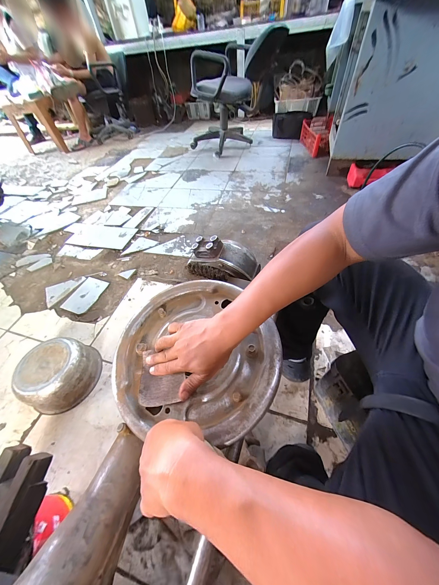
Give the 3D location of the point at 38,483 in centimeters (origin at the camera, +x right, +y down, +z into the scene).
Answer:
(-35.9, 38.0, 42.5)

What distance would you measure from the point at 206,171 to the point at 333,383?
1664mm

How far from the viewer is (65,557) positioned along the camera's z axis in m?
0.257

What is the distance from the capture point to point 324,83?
6.167ft

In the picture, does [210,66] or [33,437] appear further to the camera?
[210,66]

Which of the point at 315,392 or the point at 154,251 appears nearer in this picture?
the point at 315,392

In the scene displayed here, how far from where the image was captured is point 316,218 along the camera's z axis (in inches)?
51.35

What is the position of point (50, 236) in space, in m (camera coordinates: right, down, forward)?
(-1.022, -0.337, 1.296)

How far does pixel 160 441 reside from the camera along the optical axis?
8.55 inches

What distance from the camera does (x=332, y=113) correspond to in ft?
5.431

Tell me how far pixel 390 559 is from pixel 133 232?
1.357 m

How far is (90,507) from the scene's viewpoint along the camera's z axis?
11.49 inches

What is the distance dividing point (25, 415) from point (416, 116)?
2.003 metres

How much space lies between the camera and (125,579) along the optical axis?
1.553ft

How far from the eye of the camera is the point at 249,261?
0.541 meters

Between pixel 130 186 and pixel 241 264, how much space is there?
1.497 metres

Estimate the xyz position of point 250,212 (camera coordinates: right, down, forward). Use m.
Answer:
(0.187, -0.476, 1.271)

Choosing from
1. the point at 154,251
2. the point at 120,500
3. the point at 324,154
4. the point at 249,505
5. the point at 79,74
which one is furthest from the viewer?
the point at 79,74

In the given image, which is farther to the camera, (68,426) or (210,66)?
(210,66)

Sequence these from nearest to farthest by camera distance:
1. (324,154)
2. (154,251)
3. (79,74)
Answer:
(154,251), (324,154), (79,74)

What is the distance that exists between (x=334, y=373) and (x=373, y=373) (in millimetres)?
138

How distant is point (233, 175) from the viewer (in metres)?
1.571

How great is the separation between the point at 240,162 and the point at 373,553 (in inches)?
78.24
